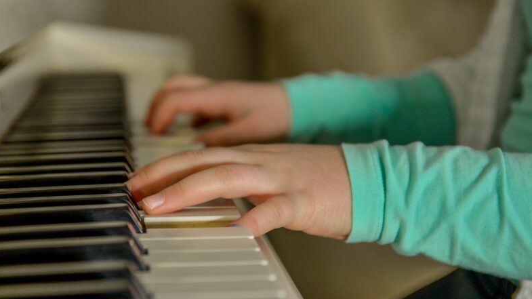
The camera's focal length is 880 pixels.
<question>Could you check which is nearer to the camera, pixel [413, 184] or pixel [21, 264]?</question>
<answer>pixel [21, 264]</answer>
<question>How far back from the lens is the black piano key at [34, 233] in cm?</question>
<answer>37.2</answer>
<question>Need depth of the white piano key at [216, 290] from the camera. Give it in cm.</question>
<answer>34.8</answer>
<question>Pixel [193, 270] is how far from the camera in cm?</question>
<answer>36.1</answer>
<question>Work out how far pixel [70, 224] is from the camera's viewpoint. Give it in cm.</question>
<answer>38.2</answer>
